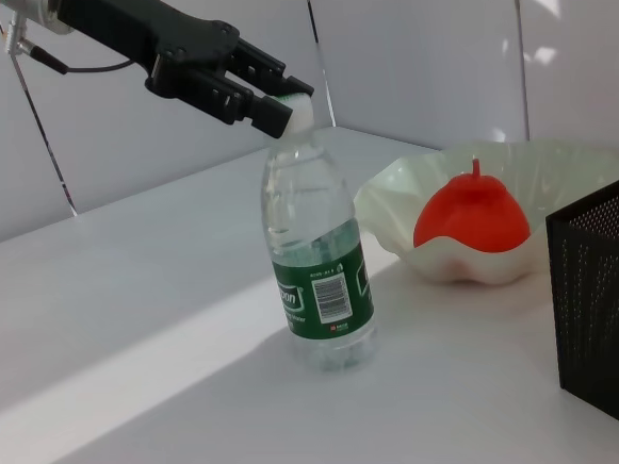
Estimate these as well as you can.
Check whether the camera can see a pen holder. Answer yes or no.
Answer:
Yes
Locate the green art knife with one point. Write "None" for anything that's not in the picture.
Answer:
None
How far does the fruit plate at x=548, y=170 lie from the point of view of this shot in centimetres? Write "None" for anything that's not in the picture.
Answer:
57.7
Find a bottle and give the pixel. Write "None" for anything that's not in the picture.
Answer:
x=321, y=276
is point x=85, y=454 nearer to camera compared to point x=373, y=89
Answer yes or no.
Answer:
Yes
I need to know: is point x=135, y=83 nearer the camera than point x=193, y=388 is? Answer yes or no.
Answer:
No
